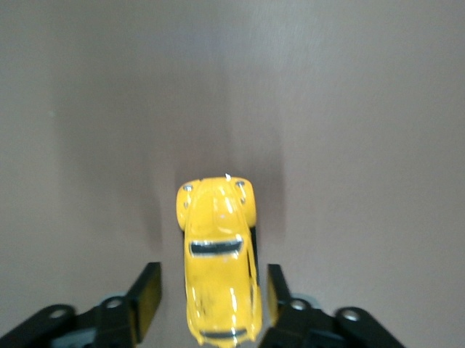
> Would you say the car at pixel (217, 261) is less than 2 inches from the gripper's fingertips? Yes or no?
Yes.
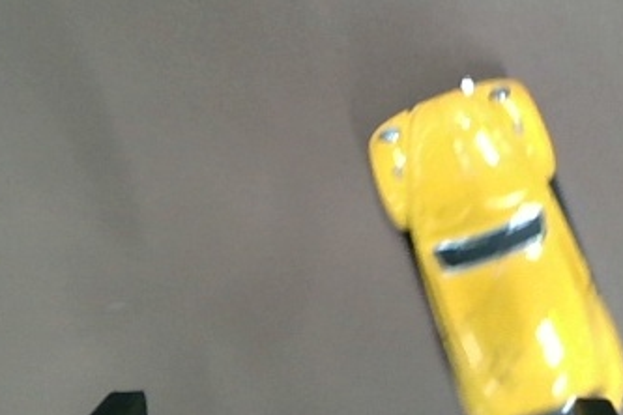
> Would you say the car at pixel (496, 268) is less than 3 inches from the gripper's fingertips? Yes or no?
Yes.
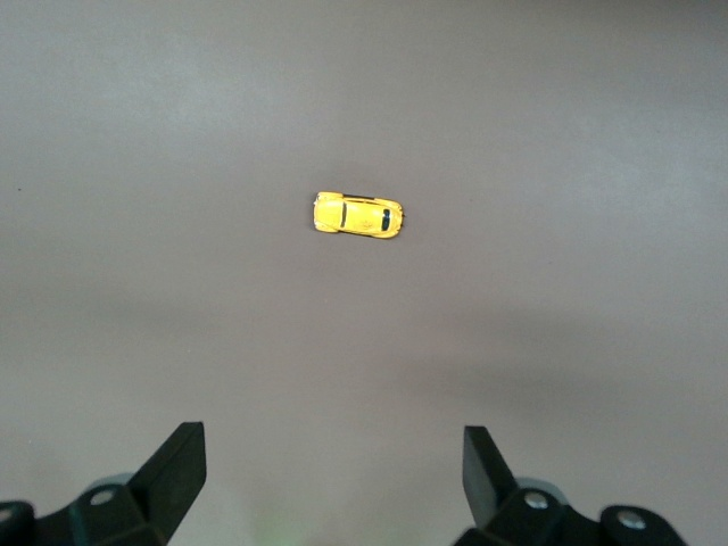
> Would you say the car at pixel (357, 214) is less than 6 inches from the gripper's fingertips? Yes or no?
No.
